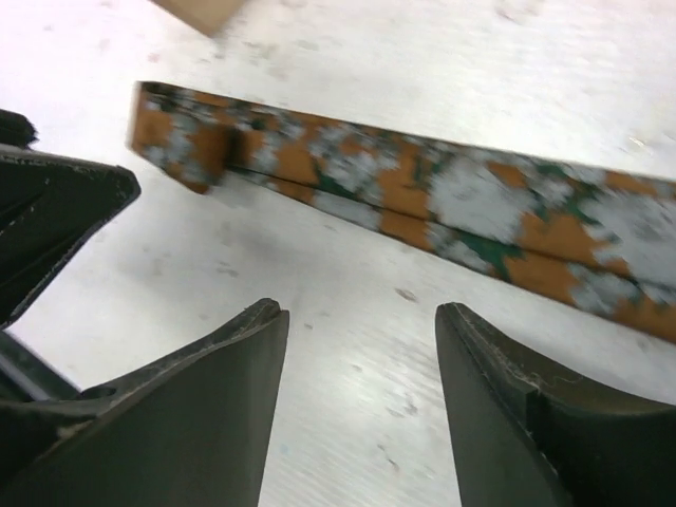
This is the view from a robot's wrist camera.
How far does the camera sit from the spot at pixel (x=625, y=278), in millimeters? 171
How far back from the lens is the spot at pixel (x=548, y=163), in millimeters? 188
Work out which of the spot at pixel (x=67, y=117) and the spot at pixel (x=502, y=388) is closer to the camera. spot at pixel (x=502, y=388)
